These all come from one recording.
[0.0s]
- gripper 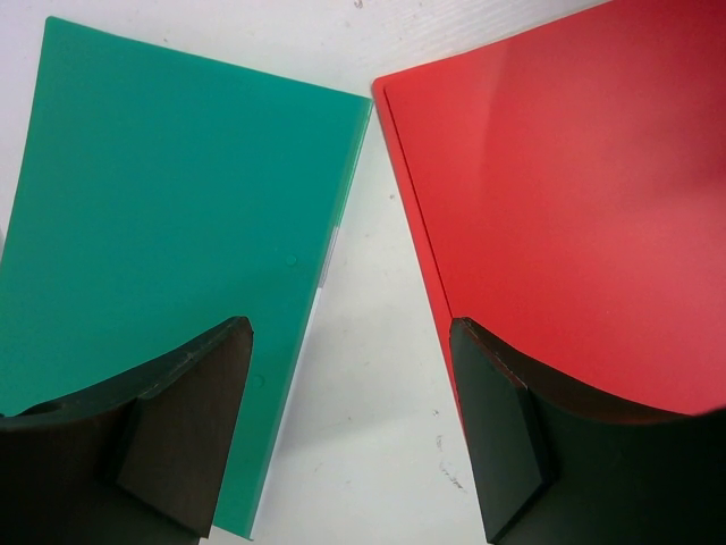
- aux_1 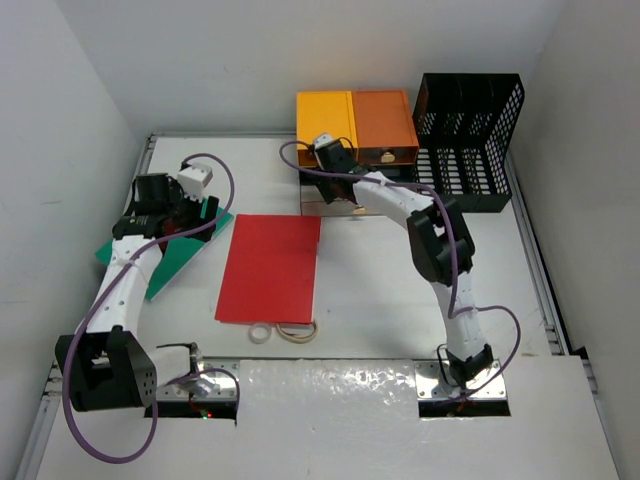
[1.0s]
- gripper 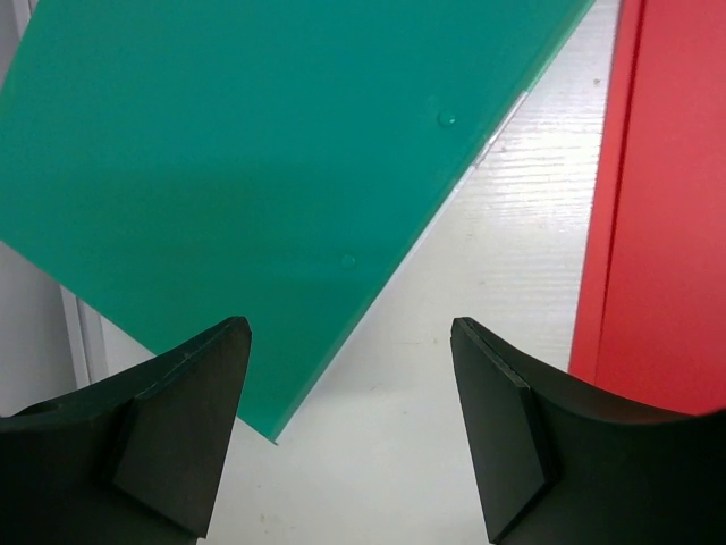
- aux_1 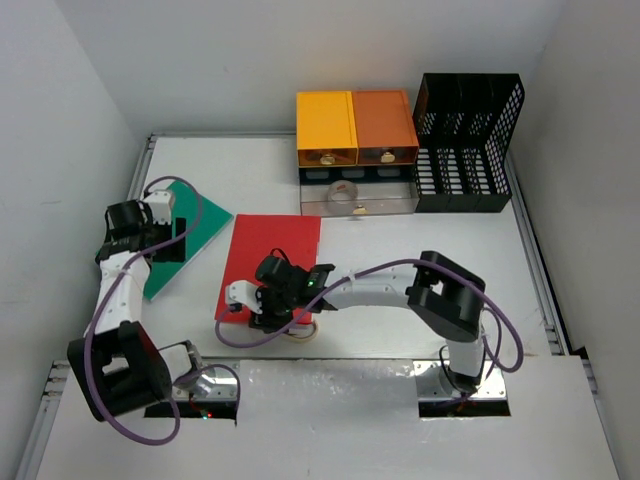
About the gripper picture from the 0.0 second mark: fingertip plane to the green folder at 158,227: 139 millimetres
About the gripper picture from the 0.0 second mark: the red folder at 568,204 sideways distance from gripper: right by 136 millimetres
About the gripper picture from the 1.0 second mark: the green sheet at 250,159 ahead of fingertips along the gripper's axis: 112 millimetres
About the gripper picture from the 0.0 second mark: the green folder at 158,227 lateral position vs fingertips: left by 137 millimetres
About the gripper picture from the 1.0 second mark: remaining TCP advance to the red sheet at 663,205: 89 millimetres
